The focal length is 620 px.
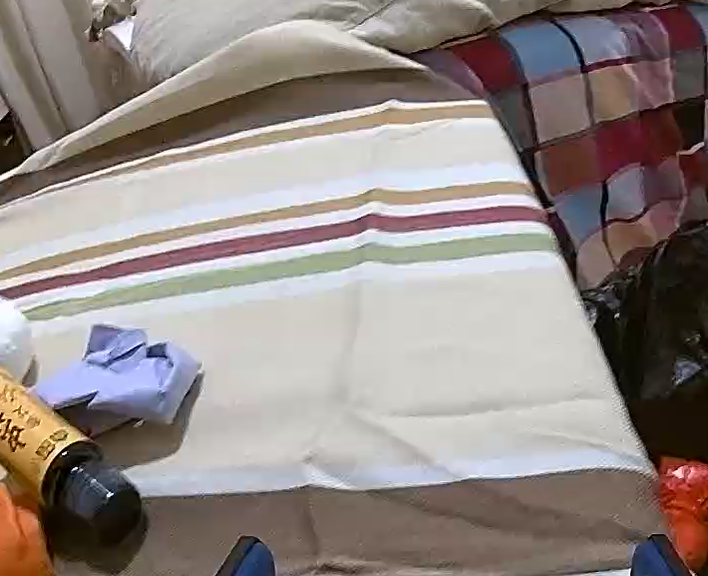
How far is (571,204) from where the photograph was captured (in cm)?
57.5

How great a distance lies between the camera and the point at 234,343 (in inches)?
8.02

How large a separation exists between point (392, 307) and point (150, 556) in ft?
0.349

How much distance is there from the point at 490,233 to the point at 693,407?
17.4cm

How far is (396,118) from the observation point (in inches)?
12.72

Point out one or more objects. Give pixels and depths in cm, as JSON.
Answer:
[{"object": "plaid cover", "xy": [703, 107], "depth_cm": 61.2}]

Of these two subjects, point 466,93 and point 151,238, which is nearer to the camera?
point 151,238

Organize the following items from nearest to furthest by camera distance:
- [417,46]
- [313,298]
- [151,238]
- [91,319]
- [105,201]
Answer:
1. [313,298]
2. [91,319]
3. [151,238]
4. [105,201]
5. [417,46]

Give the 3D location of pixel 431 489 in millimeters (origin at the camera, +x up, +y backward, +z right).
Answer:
(-48, -142, 18)

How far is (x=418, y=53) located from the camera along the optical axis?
0.468 m

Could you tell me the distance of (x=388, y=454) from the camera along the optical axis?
153 millimetres

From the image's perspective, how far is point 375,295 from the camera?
0.675 ft

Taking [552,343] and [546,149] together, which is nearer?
[552,343]

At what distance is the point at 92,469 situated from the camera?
0.491 feet

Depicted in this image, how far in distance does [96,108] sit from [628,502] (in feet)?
6.798

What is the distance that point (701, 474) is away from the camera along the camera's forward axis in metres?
0.284

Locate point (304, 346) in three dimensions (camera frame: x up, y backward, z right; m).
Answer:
(-0.018, -0.194, -0.016)

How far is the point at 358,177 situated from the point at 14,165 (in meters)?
1.823
